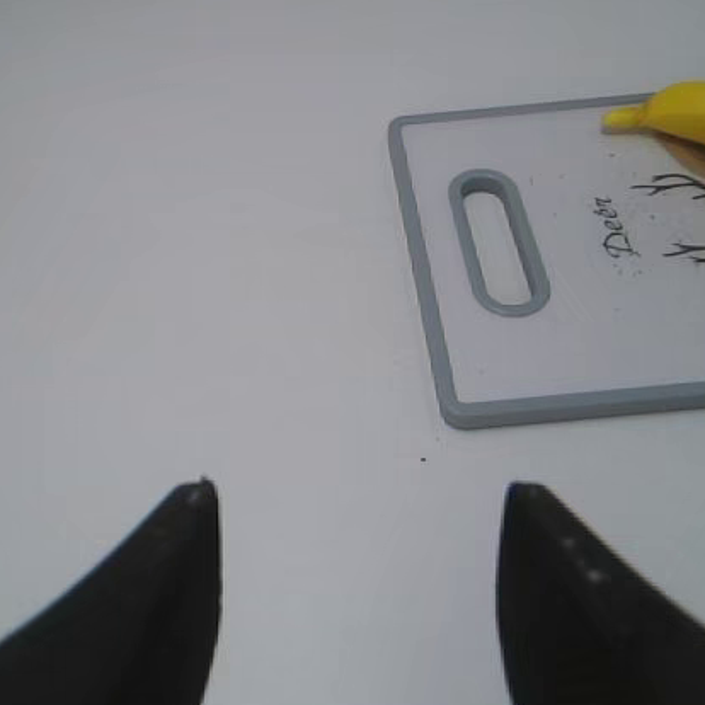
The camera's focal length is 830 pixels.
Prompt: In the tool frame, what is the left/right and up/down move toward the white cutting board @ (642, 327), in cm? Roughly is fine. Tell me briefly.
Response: It's 14 centimeters to the right and 7 centimeters down.

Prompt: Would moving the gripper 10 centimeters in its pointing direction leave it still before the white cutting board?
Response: yes

